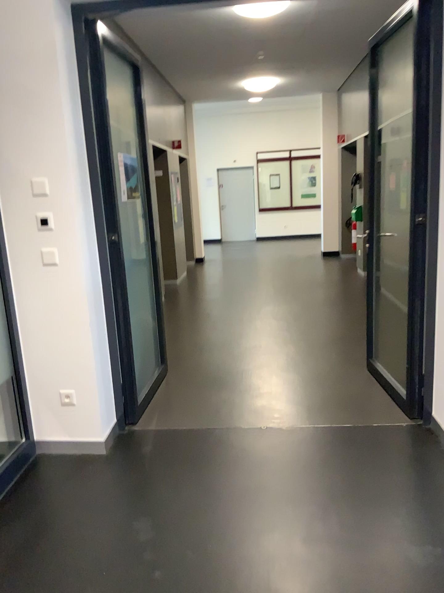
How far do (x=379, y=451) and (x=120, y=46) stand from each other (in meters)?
2.87

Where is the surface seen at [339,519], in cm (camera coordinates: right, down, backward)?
(51, 98, -216)

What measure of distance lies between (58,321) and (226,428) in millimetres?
1200

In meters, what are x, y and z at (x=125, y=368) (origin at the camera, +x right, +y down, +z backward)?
(-0.61, 0.46, -3.07)

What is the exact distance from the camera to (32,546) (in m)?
2.12

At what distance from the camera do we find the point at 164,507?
2312mm

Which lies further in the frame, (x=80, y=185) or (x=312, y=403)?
(x=312, y=403)

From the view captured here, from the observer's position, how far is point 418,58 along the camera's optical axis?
2.64 meters

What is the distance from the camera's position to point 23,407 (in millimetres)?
2840

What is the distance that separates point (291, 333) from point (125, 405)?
218 centimetres

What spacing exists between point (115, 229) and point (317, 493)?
5.91ft

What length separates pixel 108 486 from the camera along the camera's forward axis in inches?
98.7

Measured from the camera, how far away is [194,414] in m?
3.28

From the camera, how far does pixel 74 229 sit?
2.59 m

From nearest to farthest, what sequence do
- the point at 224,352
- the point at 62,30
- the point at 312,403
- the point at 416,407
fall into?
1. the point at 62,30
2. the point at 416,407
3. the point at 312,403
4. the point at 224,352

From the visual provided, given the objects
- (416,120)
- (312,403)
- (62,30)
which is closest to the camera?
(62,30)

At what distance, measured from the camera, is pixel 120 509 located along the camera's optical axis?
2320mm

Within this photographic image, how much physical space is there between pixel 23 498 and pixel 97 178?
1.72 meters

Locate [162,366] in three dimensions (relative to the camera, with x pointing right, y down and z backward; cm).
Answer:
(-50, 58, -405)

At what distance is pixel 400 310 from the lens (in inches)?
135

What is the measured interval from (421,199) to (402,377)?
3.93 feet

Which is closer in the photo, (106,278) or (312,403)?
(106,278)

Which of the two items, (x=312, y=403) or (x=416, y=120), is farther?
(x=312, y=403)
